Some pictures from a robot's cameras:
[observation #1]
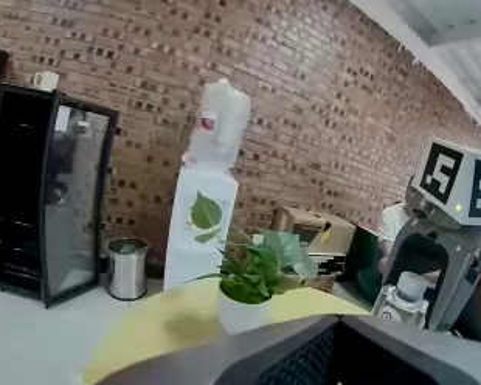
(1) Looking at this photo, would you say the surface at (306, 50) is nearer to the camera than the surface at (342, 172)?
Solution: yes
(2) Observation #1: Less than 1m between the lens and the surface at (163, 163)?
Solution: no
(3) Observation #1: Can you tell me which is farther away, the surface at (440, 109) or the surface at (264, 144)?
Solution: surface at (440, 109)
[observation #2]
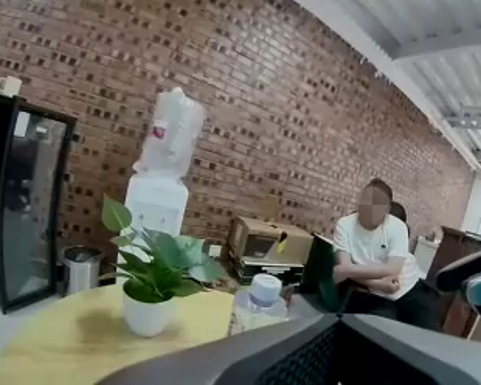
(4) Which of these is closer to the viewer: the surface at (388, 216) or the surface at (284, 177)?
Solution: surface at (388, 216)
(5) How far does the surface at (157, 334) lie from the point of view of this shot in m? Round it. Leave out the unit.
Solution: 0.5
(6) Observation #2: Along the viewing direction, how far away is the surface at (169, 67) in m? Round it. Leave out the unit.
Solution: 1.8
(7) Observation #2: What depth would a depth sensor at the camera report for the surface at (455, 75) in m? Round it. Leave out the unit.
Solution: 2.1
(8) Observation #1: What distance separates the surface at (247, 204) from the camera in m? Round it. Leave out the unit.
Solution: 2.1
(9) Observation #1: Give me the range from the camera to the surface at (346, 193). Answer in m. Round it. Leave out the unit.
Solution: 2.3
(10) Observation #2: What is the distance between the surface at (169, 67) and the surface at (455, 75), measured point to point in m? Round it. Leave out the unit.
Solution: 3.4
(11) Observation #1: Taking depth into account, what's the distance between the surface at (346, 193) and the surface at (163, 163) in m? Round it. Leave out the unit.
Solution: 1.7
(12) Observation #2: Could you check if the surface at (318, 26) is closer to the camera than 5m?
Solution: yes
